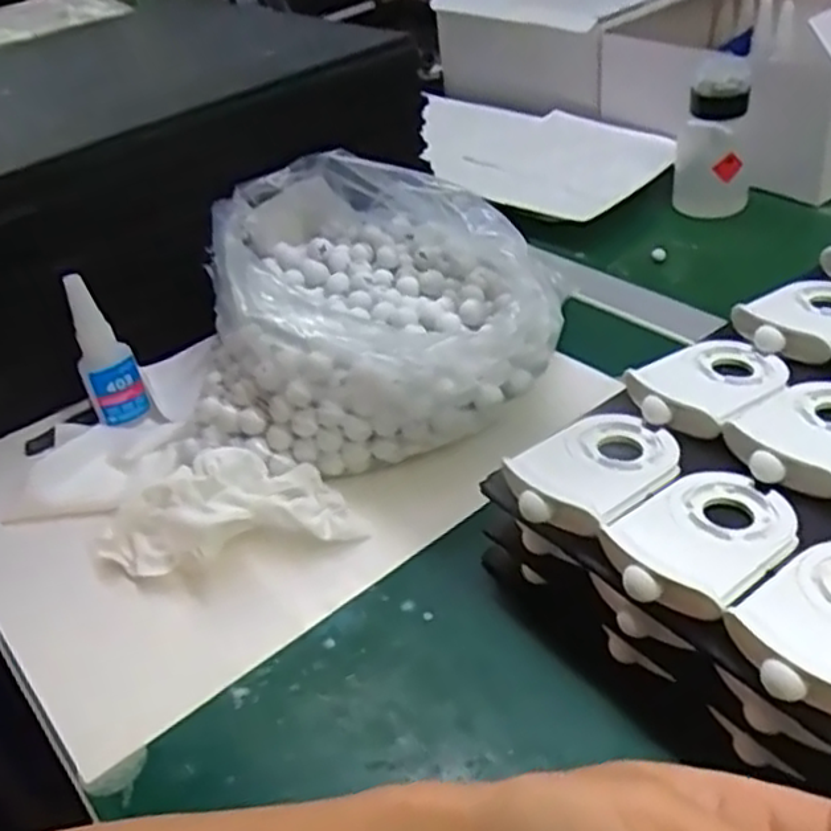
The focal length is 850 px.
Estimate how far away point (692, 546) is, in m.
0.35
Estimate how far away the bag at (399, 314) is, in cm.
54.4
